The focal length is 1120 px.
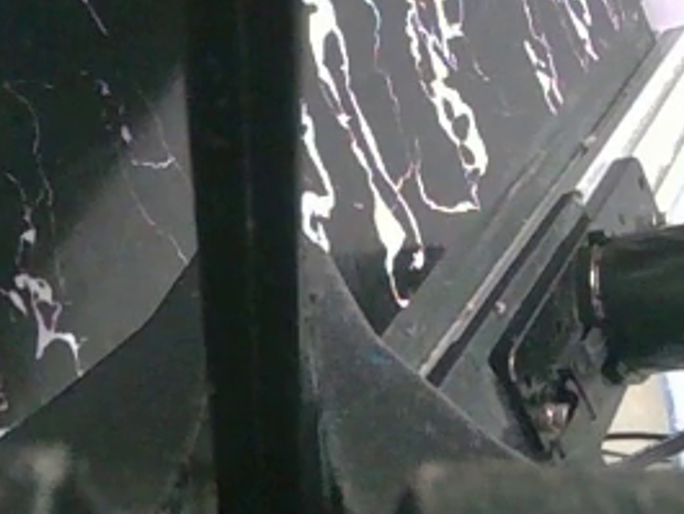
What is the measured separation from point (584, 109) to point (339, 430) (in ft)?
1.63

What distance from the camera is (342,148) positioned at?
0.37 metres

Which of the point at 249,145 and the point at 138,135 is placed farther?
the point at 138,135

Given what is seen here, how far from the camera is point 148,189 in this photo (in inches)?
11.65

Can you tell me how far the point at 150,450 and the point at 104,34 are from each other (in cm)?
22.8

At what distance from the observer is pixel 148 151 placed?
0.30 meters

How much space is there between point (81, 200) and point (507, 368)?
20.9cm

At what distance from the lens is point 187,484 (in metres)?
0.07

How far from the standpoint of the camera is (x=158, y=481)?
0.07 m

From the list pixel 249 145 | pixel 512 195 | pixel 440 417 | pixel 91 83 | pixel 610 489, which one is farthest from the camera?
pixel 512 195

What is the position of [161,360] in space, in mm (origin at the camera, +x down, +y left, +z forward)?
(9, 16, 99)

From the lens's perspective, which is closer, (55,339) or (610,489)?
(610,489)

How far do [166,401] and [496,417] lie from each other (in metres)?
0.35

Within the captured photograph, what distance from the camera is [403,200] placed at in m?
0.40

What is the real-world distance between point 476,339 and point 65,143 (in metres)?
0.20

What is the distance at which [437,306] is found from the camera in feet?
1.35

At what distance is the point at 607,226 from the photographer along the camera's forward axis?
53.1 centimetres

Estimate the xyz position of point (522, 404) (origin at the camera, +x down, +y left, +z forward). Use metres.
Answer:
(0.055, -0.068, 0.437)

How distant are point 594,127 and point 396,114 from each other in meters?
0.19

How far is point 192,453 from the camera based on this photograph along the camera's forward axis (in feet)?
0.26

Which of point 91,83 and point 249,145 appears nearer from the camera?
point 249,145

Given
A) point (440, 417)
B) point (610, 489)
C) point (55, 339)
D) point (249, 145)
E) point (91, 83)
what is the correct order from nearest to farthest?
1. point (610, 489)
2. point (249, 145)
3. point (440, 417)
4. point (55, 339)
5. point (91, 83)

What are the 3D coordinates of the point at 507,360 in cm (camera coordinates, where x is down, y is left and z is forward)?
(3.8, -6.2, 43.3)
